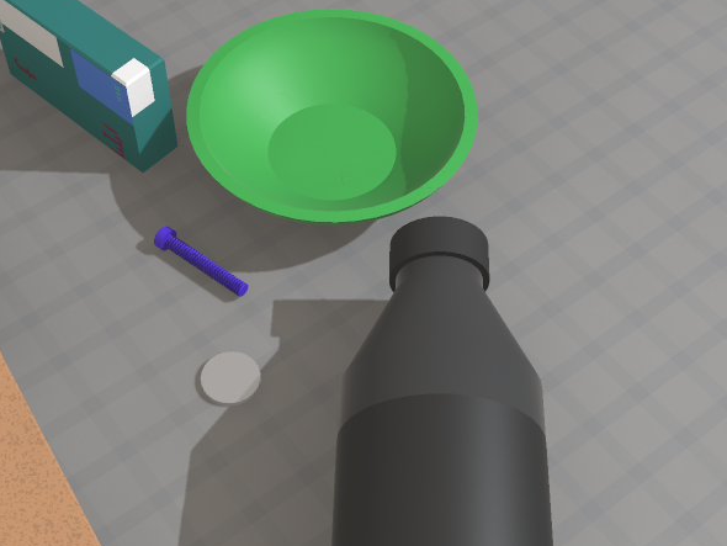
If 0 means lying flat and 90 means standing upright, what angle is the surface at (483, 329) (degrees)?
34 deg
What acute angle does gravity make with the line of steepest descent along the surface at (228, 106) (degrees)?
46 deg
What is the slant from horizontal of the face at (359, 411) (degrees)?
53 deg
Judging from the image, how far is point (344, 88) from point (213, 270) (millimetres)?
90 mm
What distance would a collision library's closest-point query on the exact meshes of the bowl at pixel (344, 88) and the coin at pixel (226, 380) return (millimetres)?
44 mm
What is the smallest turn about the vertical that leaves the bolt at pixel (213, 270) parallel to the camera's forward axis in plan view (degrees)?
55 deg
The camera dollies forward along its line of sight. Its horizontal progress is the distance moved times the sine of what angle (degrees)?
36 deg
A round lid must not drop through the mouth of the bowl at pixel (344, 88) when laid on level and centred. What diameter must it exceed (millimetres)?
89 mm
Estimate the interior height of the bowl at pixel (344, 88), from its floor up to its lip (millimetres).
21 mm
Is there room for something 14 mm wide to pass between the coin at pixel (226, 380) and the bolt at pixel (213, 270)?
yes
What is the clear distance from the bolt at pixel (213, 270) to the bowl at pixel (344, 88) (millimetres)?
22 mm
